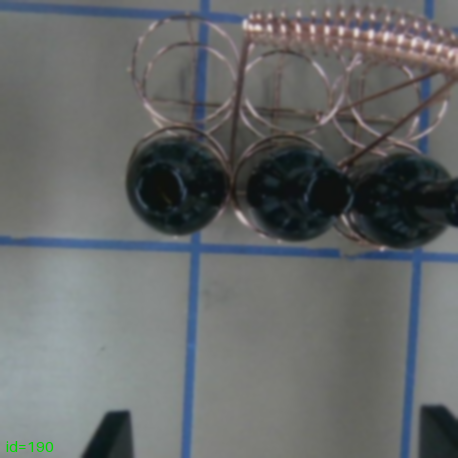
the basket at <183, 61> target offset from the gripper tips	Left: 6.9 cm, up: 21.7 cm and forward: 34.9 cm
